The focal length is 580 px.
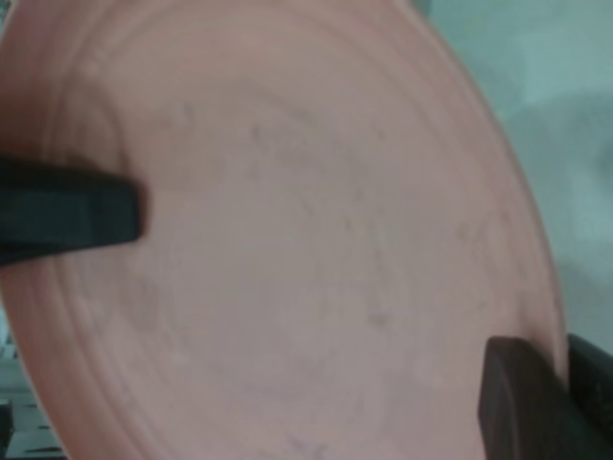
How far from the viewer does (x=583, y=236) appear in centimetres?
23.0

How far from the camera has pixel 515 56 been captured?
0.891 ft

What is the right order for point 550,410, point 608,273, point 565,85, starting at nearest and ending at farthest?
1. point 550,410
2. point 608,273
3. point 565,85

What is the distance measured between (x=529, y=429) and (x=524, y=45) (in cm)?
22.4

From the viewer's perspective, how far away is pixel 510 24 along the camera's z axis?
0.908ft

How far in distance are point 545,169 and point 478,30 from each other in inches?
3.44

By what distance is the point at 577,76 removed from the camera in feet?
0.801

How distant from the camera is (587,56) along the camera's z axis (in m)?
0.242

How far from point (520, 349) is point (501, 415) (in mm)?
15

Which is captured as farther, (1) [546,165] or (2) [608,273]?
(1) [546,165]

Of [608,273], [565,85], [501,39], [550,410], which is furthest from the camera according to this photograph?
[501,39]

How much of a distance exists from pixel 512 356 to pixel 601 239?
0.136m

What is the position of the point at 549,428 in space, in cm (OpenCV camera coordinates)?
(3.8, 3.0, 9.0)

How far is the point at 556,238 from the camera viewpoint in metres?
0.240

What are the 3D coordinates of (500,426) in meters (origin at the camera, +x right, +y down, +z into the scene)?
(0.037, 0.035, 0.108)

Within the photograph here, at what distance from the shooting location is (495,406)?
0.113m

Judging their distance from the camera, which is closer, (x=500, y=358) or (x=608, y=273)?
(x=500, y=358)

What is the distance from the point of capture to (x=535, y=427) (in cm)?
9.0

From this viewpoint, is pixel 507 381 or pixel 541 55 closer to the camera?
pixel 507 381

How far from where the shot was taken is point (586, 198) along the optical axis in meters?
0.232

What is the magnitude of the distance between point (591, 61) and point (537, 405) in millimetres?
192

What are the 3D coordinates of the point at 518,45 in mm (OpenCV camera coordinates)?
(100, -87, 271)
